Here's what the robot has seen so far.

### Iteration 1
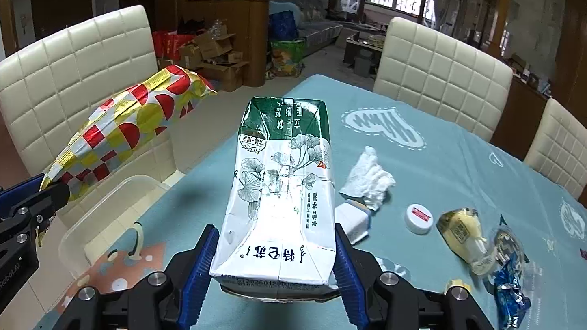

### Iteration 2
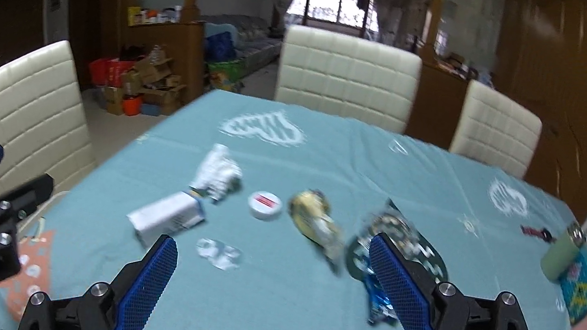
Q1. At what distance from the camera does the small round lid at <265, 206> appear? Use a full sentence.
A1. The photo places the small round lid at <265, 206> at a depth of 30.3 cm.

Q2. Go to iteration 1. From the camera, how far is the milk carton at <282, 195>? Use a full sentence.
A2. The distance between the lens and the milk carton at <282, 195> is 11.6 cm.

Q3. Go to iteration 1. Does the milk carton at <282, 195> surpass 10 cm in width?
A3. no

